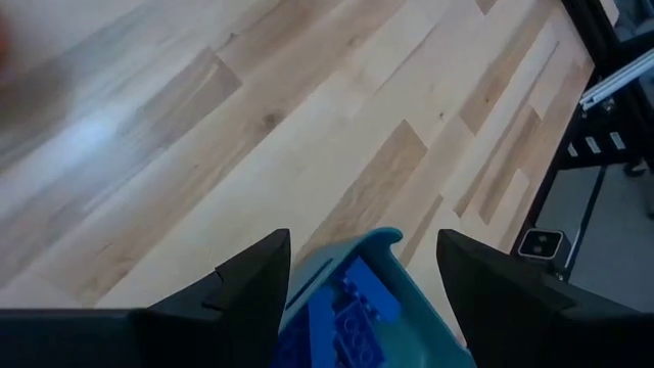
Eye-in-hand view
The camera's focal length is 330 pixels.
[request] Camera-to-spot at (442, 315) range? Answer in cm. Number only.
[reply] 35.9
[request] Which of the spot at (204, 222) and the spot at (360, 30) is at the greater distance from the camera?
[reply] spot at (360, 30)
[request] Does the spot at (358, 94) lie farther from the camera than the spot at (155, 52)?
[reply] yes
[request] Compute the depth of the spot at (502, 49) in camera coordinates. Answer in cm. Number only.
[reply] 46.3
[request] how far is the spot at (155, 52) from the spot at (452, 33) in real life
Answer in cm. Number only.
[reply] 34.2
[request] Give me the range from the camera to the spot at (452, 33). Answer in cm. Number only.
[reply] 41.2
